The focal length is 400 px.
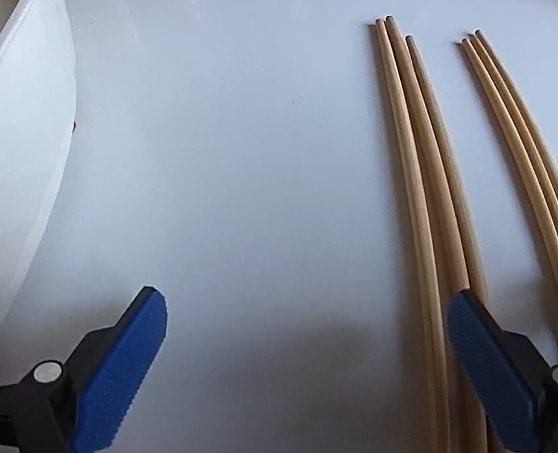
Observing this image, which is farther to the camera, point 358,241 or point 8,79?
point 358,241

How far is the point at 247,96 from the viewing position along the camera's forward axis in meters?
0.171

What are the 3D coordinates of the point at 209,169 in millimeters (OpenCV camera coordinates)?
(-28, -22, 157)

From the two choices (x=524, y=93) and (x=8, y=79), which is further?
(x=524, y=93)

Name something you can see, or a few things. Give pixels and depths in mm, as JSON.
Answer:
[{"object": "white tray", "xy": [3, 114], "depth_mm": 89}]

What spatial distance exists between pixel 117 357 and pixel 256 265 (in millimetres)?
66

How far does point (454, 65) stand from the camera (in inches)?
7.01

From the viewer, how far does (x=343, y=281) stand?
0.139m

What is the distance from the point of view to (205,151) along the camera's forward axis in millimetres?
160

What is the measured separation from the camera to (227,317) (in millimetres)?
135

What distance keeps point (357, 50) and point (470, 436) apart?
17.8 centimetres

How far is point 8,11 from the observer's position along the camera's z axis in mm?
174

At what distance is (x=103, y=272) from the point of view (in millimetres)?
141

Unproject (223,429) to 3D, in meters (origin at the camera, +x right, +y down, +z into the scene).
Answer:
(-0.019, 0.068, 0.120)

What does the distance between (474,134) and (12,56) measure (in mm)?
182

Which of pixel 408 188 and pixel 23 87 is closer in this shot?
pixel 23 87

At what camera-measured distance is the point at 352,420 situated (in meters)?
0.120

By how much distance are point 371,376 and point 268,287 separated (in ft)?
0.154
